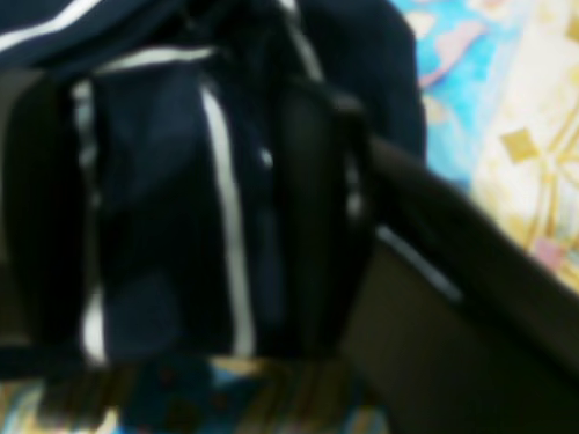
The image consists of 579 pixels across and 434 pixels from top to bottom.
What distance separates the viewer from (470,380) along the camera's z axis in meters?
0.075

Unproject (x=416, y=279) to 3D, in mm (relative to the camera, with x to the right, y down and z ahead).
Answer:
(14, 7, 81)

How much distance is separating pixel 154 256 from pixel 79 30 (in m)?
0.052

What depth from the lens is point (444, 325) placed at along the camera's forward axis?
7.8cm

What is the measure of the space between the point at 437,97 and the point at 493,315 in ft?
0.330

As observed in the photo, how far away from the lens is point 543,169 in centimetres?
16.6

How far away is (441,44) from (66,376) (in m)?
0.119

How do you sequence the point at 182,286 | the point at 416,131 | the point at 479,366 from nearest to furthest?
the point at 479,366 < the point at 182,286 < the point at 416,131

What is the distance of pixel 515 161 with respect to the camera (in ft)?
0.542

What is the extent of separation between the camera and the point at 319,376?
15.1 centimetres

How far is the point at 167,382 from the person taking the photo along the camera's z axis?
0.143 m

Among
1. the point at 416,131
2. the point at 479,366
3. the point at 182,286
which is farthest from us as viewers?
the point at 416,131

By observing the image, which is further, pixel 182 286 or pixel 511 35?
pixel 511 35

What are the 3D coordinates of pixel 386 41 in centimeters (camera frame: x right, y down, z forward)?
(2.2, -4.2, 15.6)

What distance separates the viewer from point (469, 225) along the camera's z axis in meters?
0.083

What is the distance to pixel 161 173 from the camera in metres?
0.109

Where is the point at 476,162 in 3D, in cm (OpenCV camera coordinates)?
(4.3, -1.4, 16.3)

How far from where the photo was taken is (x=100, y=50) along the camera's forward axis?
0.124 meters

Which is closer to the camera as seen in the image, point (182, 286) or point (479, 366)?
point (479, 366)

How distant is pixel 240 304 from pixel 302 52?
0.060 m

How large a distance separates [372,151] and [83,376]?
86 mm

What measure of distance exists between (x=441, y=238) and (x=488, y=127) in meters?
0.092
